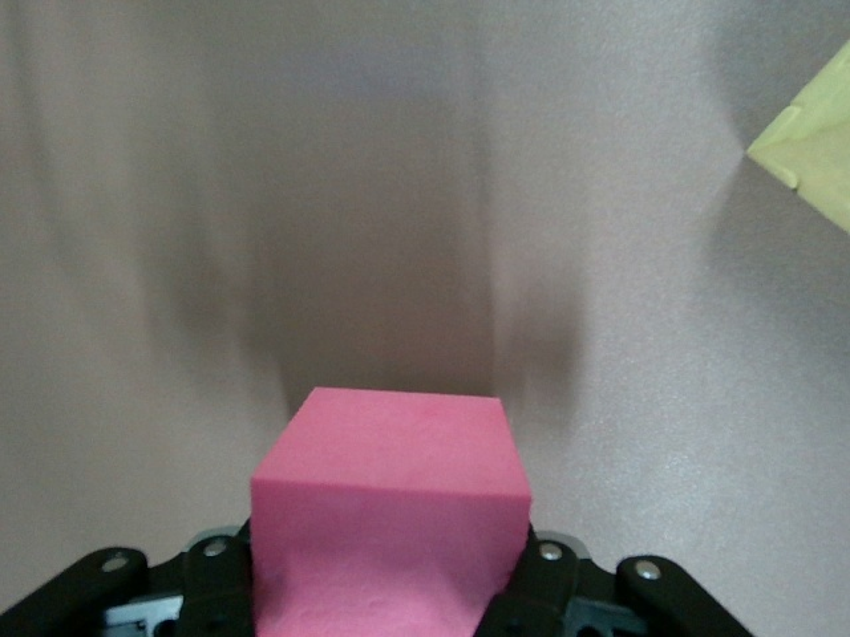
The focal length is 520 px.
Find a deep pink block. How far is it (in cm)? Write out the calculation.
Location: (391, 496)
Edges: (253, 512), (529, 512)
Span in pixels = 529 − 253 = 276 px
Real span ≈ 5.9 cm
Distance from the camera = focal length × real span ÷ span in pixels = 520 × 5.9 ÷ 276 = 11.1 cm
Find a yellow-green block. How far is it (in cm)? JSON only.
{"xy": [804, 146], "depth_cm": 11.7}
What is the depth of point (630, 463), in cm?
16.5
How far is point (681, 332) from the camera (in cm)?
15.4
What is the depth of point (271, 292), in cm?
17.7
